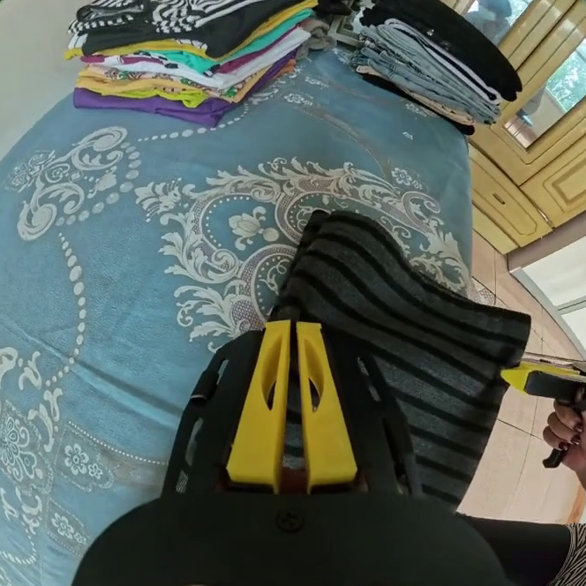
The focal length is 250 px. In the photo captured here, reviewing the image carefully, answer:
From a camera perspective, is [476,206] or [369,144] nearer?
[369,144]

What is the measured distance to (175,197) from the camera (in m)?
0.343

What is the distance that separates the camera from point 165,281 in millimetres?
298

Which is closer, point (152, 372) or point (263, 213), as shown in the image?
point (152, 372)

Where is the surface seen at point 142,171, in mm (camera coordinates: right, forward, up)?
(-249, 352, 213)

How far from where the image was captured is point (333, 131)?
0.458m

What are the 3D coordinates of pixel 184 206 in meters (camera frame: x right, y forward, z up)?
(-0.157, 0.339, 0.131)

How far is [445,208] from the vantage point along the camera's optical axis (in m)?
0.444

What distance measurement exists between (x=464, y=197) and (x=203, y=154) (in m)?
0.557

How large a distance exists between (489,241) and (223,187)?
1886mm

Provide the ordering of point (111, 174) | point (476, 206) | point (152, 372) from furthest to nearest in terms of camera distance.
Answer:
point (476, 206)
point (111, 174)
point (152, 372)

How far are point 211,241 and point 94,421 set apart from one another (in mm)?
284

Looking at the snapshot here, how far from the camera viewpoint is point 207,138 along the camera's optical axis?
0.396m

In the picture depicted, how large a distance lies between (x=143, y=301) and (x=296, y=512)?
1.026ft

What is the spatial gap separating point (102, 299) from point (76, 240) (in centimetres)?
12.4

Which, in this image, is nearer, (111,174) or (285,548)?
(285,548)

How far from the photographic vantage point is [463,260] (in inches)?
15.91

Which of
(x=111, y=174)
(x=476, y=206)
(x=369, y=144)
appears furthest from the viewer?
(x=476, y=206)

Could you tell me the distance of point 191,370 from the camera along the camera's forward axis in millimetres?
267

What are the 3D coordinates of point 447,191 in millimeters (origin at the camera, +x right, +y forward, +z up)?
(335, 469, 234)

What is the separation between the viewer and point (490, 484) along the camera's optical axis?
3.073 ft

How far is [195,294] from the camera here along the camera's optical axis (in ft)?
0.981

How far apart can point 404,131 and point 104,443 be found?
842 mm
